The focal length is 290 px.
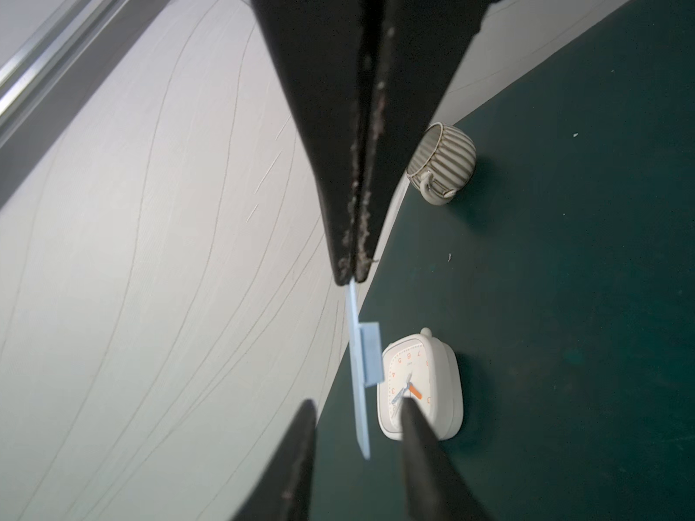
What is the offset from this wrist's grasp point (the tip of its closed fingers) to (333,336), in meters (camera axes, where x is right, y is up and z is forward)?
(-0.030, -0.088, 0.473)

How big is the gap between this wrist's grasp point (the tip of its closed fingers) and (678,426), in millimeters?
185

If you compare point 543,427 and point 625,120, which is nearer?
point 543,427

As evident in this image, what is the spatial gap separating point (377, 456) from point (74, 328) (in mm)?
461

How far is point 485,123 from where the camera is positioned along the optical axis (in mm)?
446

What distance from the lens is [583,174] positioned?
0.851 ft

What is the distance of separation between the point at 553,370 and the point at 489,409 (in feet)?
0.206

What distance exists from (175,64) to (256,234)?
0.314m

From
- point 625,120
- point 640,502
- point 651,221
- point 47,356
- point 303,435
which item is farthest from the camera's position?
point 47,356

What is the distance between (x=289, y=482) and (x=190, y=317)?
495 mm

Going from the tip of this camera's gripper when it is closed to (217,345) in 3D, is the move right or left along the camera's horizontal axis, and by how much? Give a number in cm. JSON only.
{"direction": "left", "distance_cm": 22.2}

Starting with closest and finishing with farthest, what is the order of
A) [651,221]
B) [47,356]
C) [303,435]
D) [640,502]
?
[303,435] → [640,502] → [651,221] → [47,356]

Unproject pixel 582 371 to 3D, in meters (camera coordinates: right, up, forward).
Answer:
(0.165, -0.072, 0.198)

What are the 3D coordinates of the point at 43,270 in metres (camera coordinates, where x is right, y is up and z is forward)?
(-0.437, -0.013, 0.438)

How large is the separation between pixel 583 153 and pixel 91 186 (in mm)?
653

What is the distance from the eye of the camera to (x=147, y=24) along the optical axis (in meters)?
0.510

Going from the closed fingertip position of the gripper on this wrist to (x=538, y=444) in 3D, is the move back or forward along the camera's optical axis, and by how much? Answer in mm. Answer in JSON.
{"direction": "forward", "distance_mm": 108}

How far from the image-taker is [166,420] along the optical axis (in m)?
0.473

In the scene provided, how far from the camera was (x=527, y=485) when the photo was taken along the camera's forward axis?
0.200 metres

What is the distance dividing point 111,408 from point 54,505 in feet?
0.410

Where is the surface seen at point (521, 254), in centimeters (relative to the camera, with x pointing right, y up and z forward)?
(17.4, 0.6, 28.3)

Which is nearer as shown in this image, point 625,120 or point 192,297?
point 625,120

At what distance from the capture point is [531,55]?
0.406 meters

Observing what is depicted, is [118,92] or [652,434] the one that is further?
[118,92]

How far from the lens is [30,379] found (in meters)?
0.427

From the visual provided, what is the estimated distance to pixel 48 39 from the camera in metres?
0.444

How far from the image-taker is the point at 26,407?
1.394 ft
